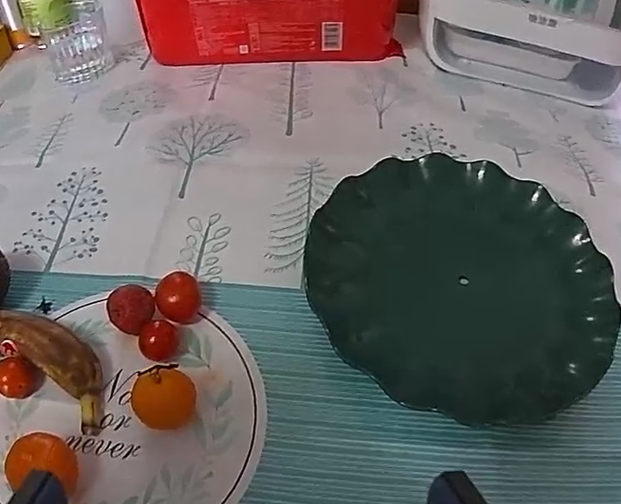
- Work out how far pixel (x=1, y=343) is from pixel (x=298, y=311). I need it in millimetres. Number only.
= 213
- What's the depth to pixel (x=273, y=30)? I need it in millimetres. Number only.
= 563
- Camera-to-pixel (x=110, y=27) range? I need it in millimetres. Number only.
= 618
